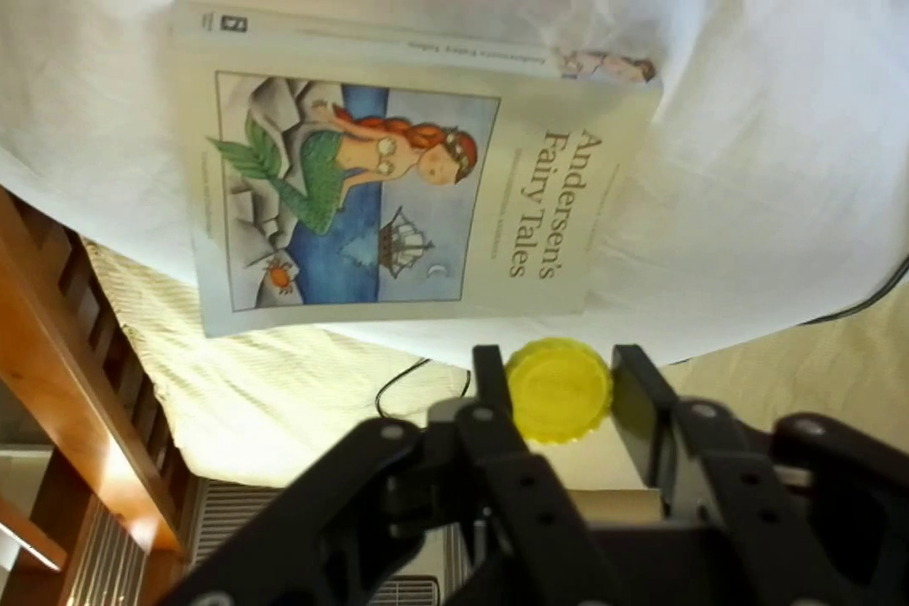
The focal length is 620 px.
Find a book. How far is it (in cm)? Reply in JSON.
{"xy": [531, 295], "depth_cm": 33.5}
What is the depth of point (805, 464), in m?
0.115
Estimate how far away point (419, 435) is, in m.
0.120
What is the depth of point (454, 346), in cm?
42.3
